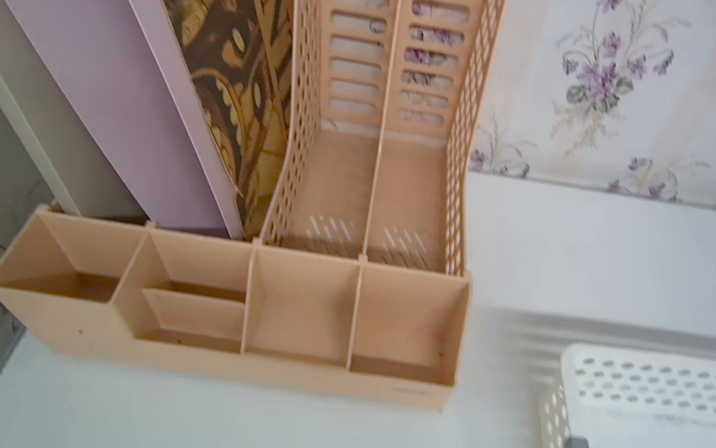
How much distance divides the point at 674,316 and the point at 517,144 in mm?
247

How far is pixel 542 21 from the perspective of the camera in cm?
46.5

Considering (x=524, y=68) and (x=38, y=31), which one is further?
(x=524, y=68)

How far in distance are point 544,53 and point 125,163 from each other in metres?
0.415

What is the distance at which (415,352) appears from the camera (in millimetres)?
382

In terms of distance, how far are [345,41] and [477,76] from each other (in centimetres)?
15.8

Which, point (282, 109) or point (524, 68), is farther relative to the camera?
point (524, 68)

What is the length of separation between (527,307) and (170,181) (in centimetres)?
33.1

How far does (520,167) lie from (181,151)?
1.384ft

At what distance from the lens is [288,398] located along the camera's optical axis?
0.362 metres

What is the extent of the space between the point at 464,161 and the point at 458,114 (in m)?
0.110

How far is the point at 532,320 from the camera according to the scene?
1.385 feet

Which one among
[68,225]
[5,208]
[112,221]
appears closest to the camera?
[68,225]

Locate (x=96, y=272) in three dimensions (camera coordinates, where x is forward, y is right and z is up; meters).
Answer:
(0.374, -0.209, -0.038)

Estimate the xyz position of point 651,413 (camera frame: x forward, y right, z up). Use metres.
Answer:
(0.361, 0.250, -0.150)

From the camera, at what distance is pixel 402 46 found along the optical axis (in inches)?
18.90

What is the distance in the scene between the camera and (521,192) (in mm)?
536

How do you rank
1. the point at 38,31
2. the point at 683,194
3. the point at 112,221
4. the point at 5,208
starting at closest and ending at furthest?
the point at 38,31 → the point at 112,221 → the point at 5,208 → the point at 683,194

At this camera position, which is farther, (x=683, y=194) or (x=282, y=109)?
(x=683, y=194)

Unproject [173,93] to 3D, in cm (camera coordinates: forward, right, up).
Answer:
(25.8, -10.0, 6.6)

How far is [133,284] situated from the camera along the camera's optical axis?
0.320m

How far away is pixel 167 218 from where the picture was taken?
0.339 m

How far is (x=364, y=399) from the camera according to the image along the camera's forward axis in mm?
358
